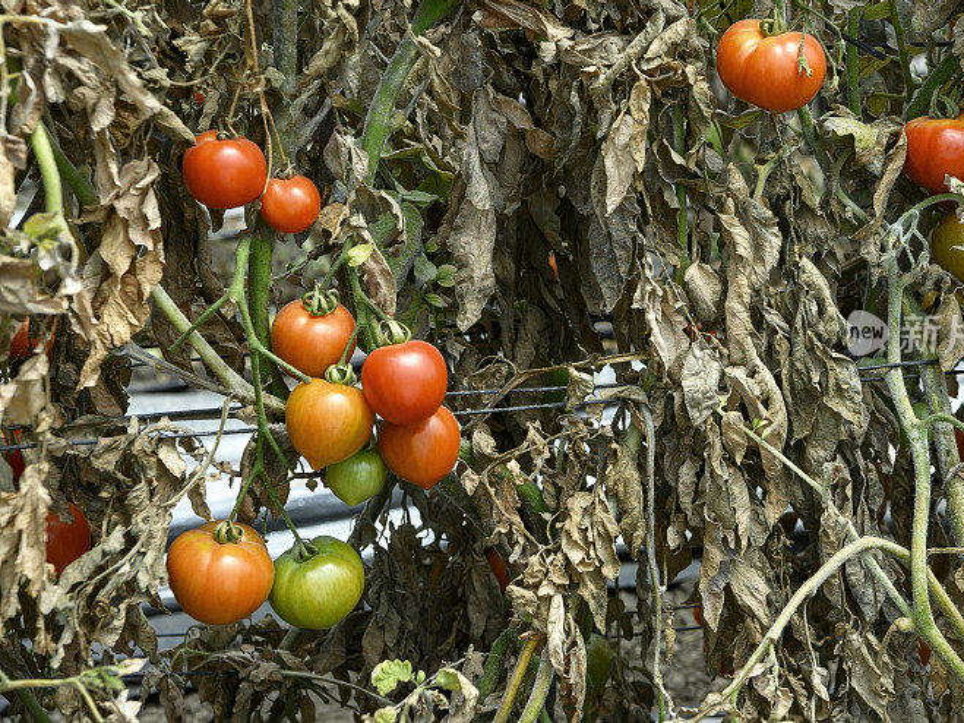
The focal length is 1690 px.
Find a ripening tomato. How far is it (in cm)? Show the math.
Pixel: (770, 66)
Edges: (716, 50), (822, 82)
Span in the image = √((822 − 716)² + (82 − 50)²) = 111 px
True span ≈ 7.4 cm
Distance from the camera = focal length × true span / span in the image = 1690 × 7.4 / 111 = 112.7 cm
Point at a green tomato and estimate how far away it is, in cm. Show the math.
Pixel: (318, 583)
Edges: (277, 613), (357, 553)
Span in the image = √((357 − 277)² + (613 − 553)²) = 100 px
True span ≈ 6.6 cm
Distance from the camera = focal length × true span / span in the image = 1690 × 6.6 / 100 = 111.5 cm
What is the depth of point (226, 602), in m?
1.076
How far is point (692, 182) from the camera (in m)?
1.172
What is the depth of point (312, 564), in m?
1.121
